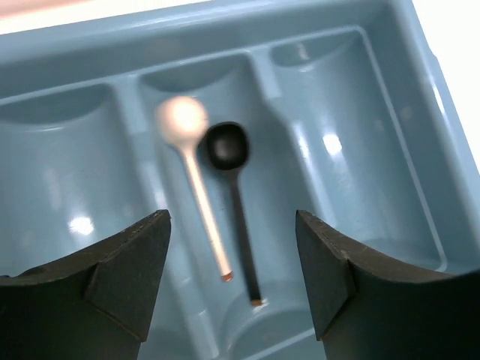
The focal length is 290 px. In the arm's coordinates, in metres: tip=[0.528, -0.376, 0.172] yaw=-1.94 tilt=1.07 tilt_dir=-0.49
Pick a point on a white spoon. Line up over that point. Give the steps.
White spoon: pixel (199, 195)
Where the gripper would land: (208, 224)
Error right in the picture ~ -0.009 m
Error up in the picture ~ 0.026 m
Picture right, in the arm's axes = (cos(yaw), sin(yaw)) = (cos(-1.94), sin(-1.94)) = (-0.361, -0.933)
Picture up, in the arm's axes = (-sin(yaw), cos(yaw)) = (0.933, -0.361)
Move = error right * picture right + error up * picture up = -0.009 * (-0.361, -0.933) + 0.026 * (0.933, -0.361) = (0.028, -0.001) m
Target = tip + move = (0.528, -0.376) + (0.028, -0.001) = (0.556, -0.377) m
Length of the move = sqrt(0.028**2 + (-0.001)**2) = 0.028 m
Already lined up (within 0.02 m)? 0.028 >= 0.02, so no
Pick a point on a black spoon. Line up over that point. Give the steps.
Black spoon: pixel (236, 203)
Where the gripper would land: (208, 224)
Error right in the picture ~ 0.025 m
Error up in the picture ~ 0.019 m
Picture right, in the arm's axes = (cos(yaw), sin(yaw)) = (cos(-1.94), sin(-1.94)) = (-0.361, -0.933)
Picture up, in the arm's axes = (-sin(yaw), cos(yaw)) = (0.933, -0.361)
Move = error right * picture right + error up * picture up = 0.025 * (-0.361, -0.933) + 0.019 * (0.933, -0.361) = (0.009, -0.030) m
Target = tip + move = (0.528, -0.376) + (0.009, -0.030) = (0.537, -0.406) m
Length of the move = sqrt(0.009**2 + (-0.030)**2) = 0.031 m
Already lined up (within 0.02 m)? 0.031 >= 0.02, so no
